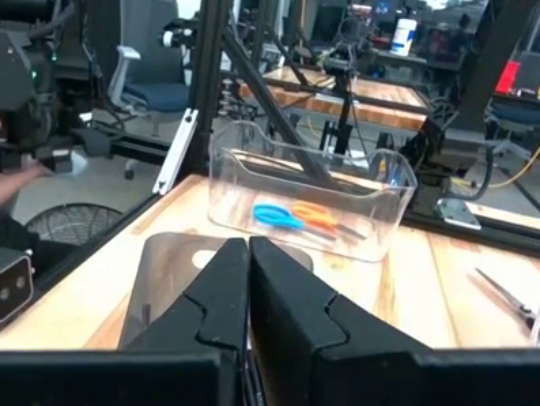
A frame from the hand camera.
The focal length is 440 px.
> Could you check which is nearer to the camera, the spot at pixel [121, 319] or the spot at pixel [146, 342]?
Checking the spot at pixel [121, 319] against the spot at pixel [146, 342], the one with less depth is the spot at pixel [146, 342].
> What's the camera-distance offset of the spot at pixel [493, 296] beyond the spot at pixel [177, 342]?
Seen from the camera, the spot at pixel [493, 296] lies further off than the spot at pixel [177, 342] by about 19.3 inches.
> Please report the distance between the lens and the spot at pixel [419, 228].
The depth of the spot at pixel [419, 228] is 27.4 inches.
